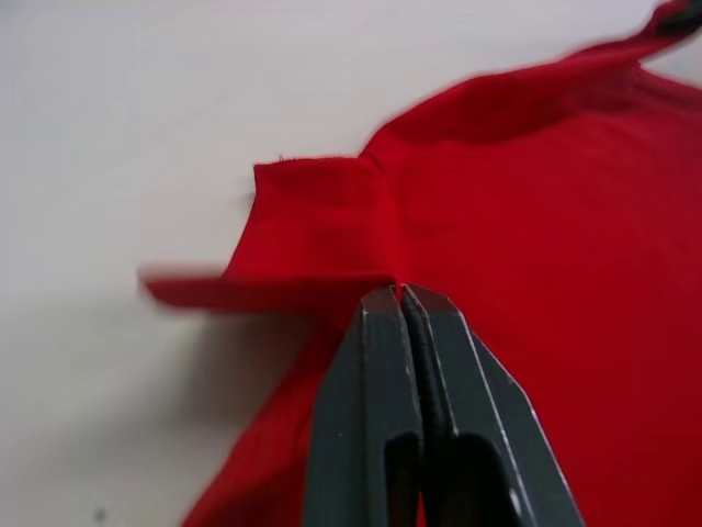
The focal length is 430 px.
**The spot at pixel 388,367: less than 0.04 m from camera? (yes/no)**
No.

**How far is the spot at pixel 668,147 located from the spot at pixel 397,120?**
0.142 m.

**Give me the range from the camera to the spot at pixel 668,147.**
0.219 m.

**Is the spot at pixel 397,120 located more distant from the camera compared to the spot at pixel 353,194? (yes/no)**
Yes.

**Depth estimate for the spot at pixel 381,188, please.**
0.173 m.

